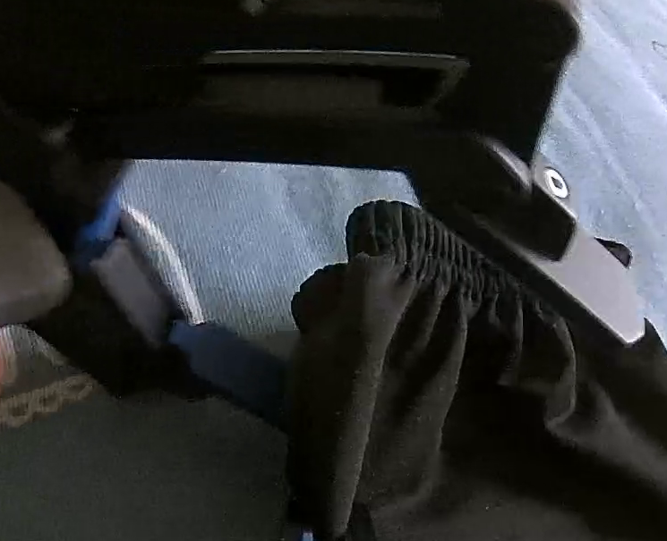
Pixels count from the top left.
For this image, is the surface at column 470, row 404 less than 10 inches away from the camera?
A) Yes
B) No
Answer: A) Yes
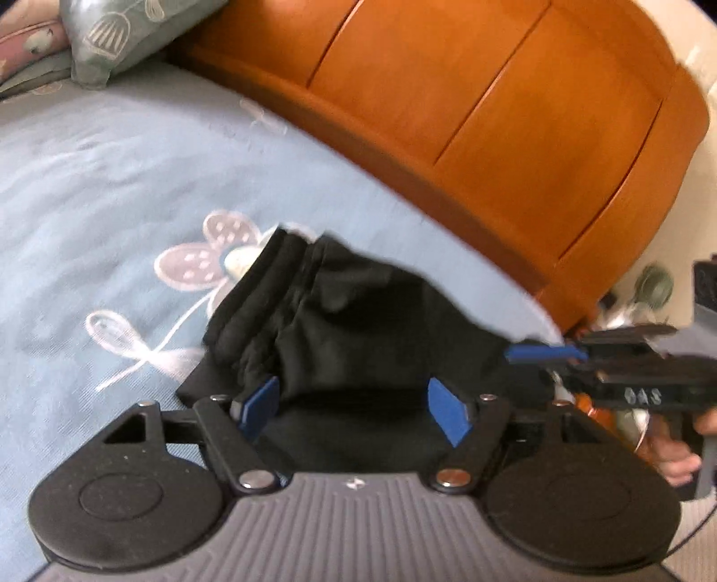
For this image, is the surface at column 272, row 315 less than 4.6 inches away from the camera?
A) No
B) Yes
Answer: A) No
